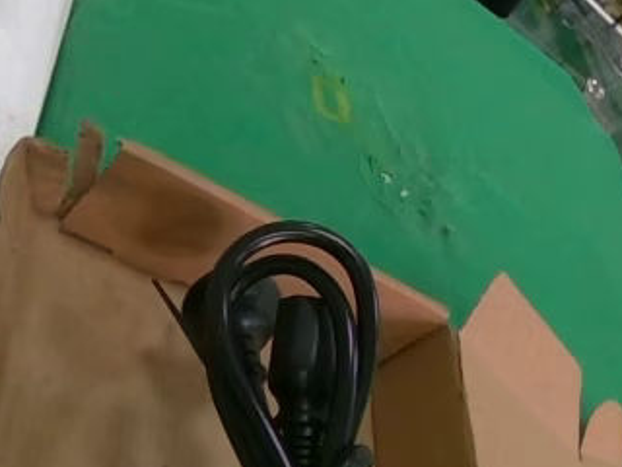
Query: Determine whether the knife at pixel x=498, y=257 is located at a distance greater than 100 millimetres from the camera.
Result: not in this picture
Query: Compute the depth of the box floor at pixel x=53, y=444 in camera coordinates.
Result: roughly 248 millimetres
